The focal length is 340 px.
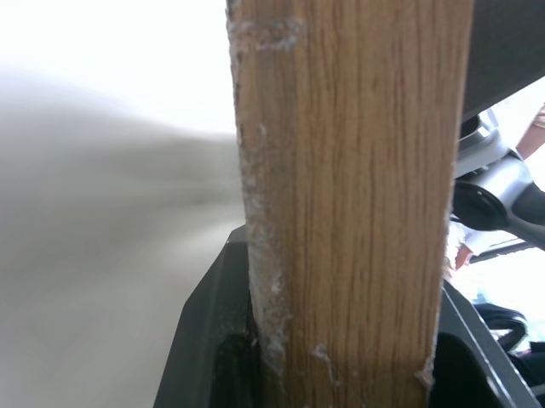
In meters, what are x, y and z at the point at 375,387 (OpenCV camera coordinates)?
(0.018, 0.033, 0.060)

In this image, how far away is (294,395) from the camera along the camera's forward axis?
0.061 metres

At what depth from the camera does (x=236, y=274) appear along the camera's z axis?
70 mm

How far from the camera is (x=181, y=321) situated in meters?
0.064

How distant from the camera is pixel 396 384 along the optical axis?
0.060 m

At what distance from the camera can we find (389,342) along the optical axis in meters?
0.058

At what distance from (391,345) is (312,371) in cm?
1.5

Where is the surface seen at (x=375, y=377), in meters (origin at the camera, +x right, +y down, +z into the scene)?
(0.018, 0.031, 0.059)

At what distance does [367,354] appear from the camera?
58 mm

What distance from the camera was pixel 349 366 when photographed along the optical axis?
0.193ft

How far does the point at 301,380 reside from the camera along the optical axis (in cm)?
6.0

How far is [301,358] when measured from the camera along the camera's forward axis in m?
0.059

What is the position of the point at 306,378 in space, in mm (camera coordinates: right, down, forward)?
(6, 31, 60)
